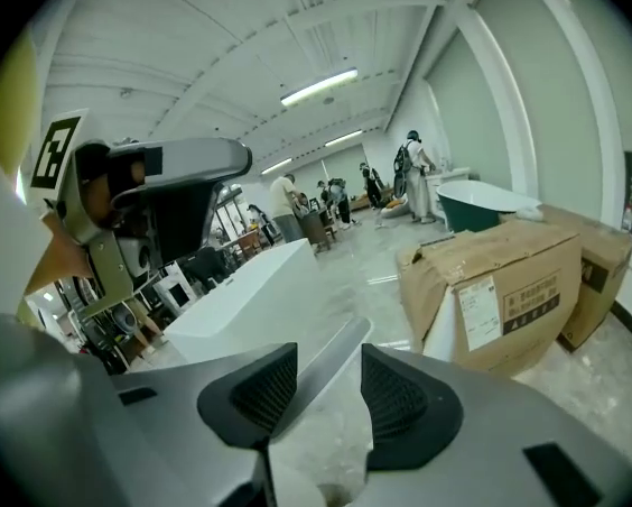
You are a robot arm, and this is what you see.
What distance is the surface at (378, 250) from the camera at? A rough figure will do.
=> The surface at (378, 250) sits about 2.28 meters away.
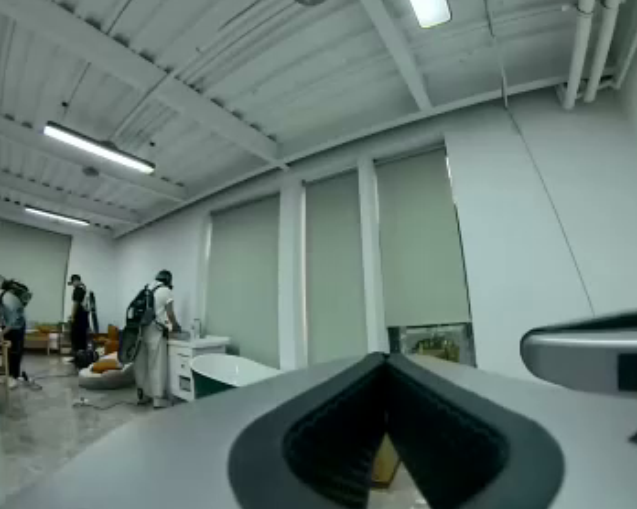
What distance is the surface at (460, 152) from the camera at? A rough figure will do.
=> The surface at (460, 152) sits about 2.00 meters away.
